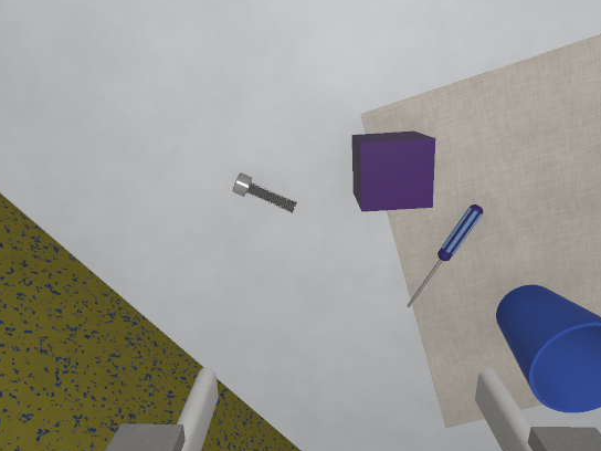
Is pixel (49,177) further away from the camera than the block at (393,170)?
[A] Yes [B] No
[A] Yes
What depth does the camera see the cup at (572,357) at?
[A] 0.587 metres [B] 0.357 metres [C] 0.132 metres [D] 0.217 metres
[B] 0.357 metres
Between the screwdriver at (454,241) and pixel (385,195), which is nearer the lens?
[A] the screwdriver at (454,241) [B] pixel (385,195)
[B] pixel (385,195)
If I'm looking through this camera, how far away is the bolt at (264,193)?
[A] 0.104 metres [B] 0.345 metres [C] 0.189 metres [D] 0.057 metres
[B] 0.345 metres
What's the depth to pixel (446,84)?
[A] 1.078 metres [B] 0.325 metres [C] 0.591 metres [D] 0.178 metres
[B] 0.325 metres
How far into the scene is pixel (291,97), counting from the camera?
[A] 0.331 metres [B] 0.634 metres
[A] 0.331 metres
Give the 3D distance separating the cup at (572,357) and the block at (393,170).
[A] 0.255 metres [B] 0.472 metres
[A] 0.255 metres
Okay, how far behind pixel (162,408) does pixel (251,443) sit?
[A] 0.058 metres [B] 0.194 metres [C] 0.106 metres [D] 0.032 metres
[C] 0.106 metres
